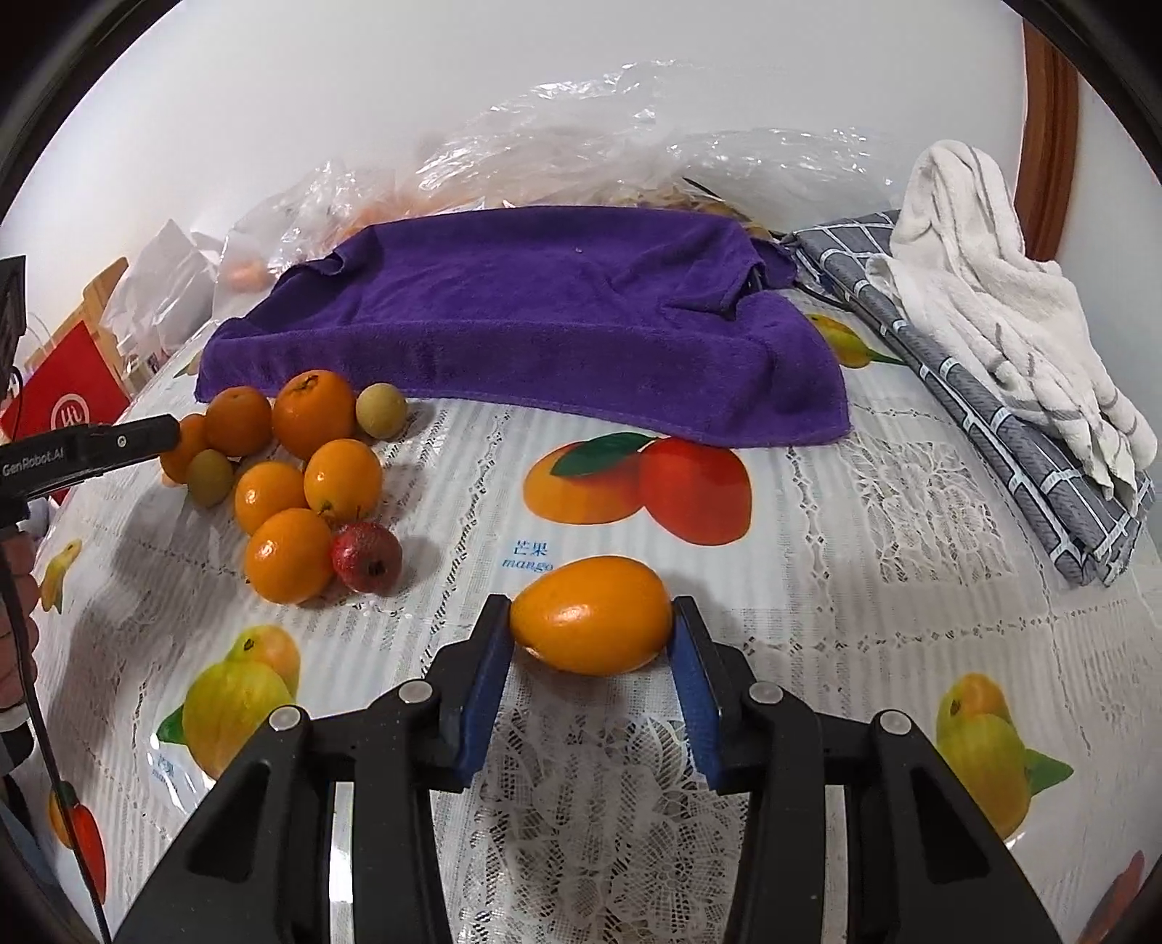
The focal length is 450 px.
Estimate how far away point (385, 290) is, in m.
0.291
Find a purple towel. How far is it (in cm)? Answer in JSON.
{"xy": [704, 365], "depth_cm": 16.3}
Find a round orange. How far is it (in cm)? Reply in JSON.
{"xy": [312, 414], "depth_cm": 16.2}
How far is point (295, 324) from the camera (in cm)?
26.0
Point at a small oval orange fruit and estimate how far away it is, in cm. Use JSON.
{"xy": [595, 614], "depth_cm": 10.1}
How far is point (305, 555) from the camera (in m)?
0.123
